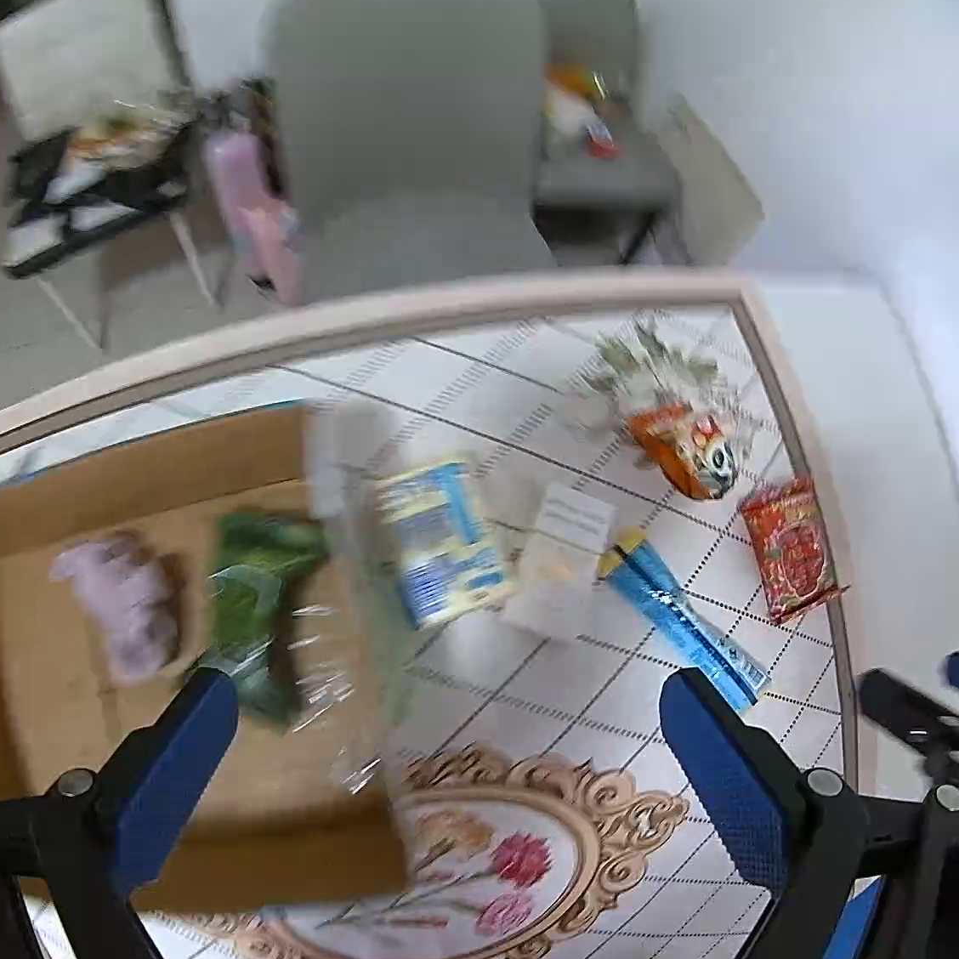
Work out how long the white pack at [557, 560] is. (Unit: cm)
10.4 centimeters
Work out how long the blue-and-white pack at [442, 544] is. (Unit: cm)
9.3 centimeters
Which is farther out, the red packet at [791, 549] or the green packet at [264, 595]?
the red packet
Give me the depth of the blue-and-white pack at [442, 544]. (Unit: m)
0.311 meters
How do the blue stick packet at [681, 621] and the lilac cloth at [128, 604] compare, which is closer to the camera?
the lilac cloth
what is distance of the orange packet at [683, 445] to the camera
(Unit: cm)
34.3 centimeters
